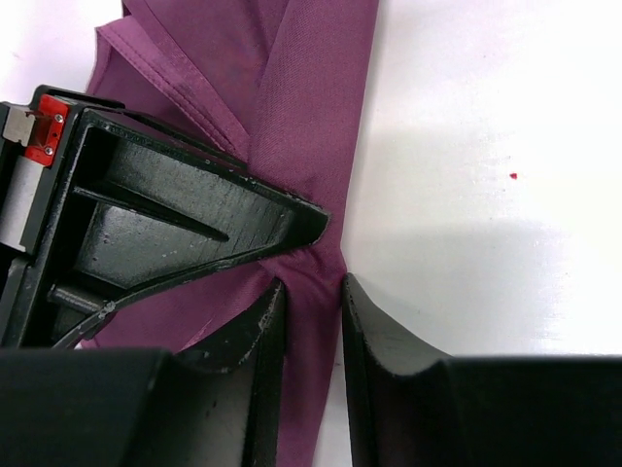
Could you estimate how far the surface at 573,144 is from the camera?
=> 11.3 centimeters.
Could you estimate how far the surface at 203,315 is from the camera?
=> 18.6 centimeters.
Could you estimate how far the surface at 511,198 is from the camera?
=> 12.2 centimeters.
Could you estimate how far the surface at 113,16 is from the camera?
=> 22.6 centimeters.
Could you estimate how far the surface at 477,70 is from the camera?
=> 12.6 centimeters.
